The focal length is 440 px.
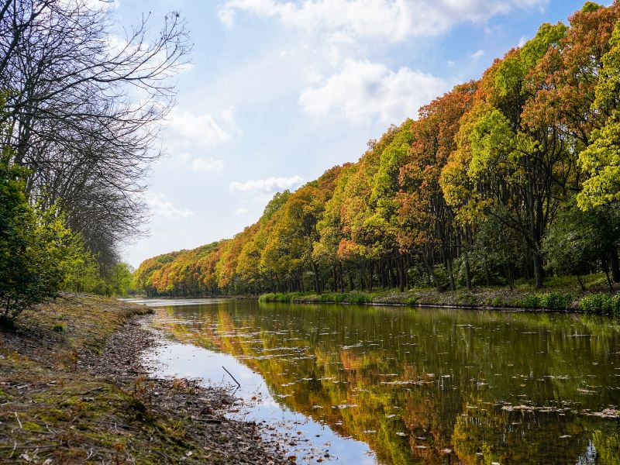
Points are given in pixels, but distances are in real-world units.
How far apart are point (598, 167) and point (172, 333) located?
22.4 meters

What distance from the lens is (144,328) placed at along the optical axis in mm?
25750

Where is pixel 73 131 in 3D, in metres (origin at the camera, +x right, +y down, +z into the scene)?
(-6.13, -2.62, 11.46)

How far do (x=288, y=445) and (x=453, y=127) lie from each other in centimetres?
3106

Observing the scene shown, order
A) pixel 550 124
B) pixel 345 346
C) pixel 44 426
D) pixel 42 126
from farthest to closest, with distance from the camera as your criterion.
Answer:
pixel 550 124 > pixel 345 346 > pixel 42 126 > pixel 44 426

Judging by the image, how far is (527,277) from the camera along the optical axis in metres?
33.5

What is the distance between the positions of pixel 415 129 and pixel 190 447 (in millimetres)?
34453

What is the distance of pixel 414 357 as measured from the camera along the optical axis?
1330 centimetres

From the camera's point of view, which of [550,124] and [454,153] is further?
[454,153]

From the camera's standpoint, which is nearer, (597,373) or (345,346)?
(597,373)

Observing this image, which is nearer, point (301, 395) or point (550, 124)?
point (301, 395)

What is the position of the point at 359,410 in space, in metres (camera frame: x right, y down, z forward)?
(0.94, 3.36, 8.37)

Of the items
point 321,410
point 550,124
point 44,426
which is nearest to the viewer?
point 44,426

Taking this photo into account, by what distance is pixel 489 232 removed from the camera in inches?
1204

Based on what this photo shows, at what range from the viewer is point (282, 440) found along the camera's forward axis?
278 inches

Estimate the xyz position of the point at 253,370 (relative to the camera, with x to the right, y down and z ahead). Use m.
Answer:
(-1.65, 3.97, 12.79)

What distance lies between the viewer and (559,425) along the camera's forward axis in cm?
688

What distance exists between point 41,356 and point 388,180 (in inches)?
1309

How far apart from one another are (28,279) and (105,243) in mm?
42592

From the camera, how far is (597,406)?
7676mm

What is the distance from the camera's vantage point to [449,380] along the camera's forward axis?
10.2 m

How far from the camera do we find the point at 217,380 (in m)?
11.7

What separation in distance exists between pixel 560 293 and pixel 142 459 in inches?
987
